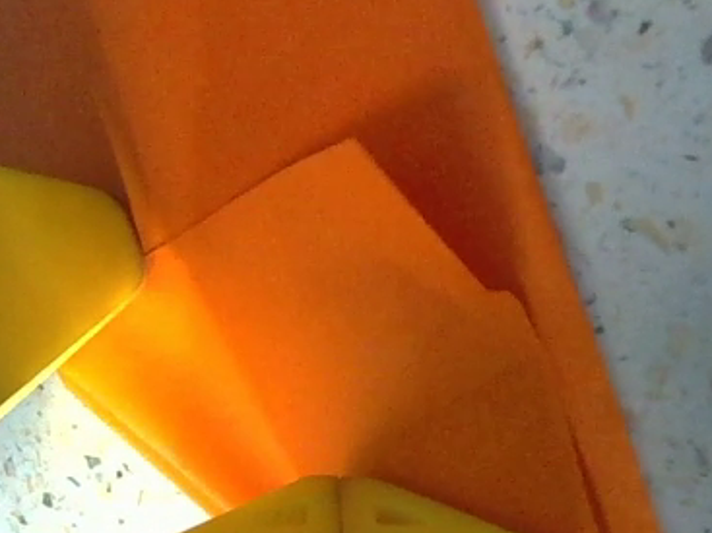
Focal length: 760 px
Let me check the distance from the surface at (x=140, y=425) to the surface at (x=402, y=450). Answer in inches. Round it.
2 inches
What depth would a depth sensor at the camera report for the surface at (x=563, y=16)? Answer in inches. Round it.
3 inches
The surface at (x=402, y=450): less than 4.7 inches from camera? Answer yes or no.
yes
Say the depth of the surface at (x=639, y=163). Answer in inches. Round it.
3 inches
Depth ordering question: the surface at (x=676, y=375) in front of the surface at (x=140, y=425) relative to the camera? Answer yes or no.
yes
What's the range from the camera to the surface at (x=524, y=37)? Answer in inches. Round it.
3 inches
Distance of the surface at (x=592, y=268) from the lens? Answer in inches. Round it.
3 inches
